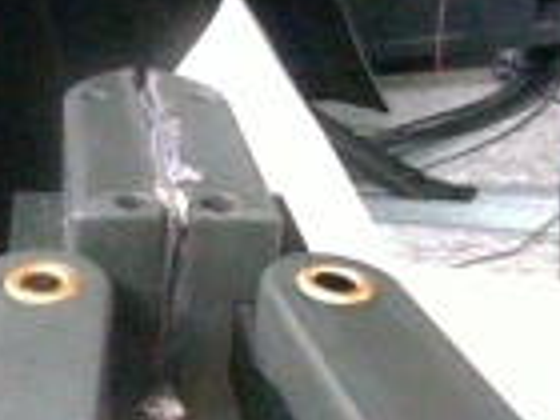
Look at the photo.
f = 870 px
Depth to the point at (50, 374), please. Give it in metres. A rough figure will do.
0.06 metres
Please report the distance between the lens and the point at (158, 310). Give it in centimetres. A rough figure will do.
8 centimetres
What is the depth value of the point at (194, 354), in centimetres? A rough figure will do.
9 centimetres
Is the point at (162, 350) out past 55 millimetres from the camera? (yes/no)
yes
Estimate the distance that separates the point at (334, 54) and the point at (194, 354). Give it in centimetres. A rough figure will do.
133 centimetres
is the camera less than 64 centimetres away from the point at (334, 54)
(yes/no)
no
